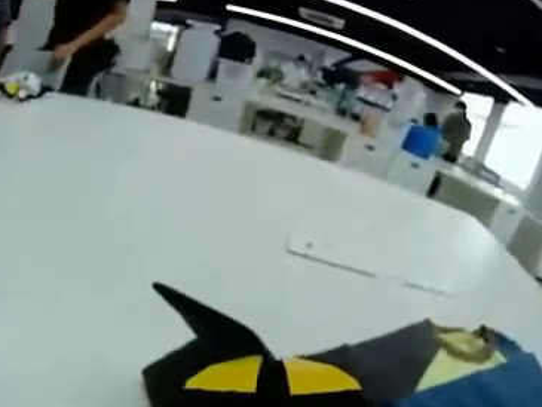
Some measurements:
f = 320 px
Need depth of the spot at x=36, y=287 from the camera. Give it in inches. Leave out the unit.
8.9
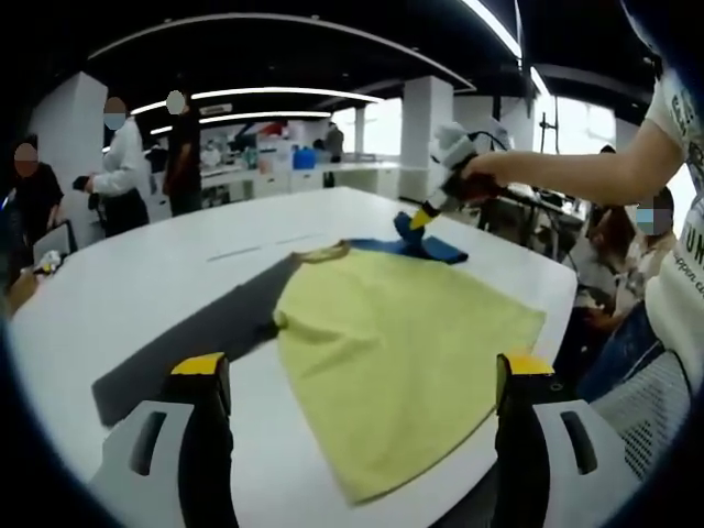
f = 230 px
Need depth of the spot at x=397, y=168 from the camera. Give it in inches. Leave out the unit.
125.3
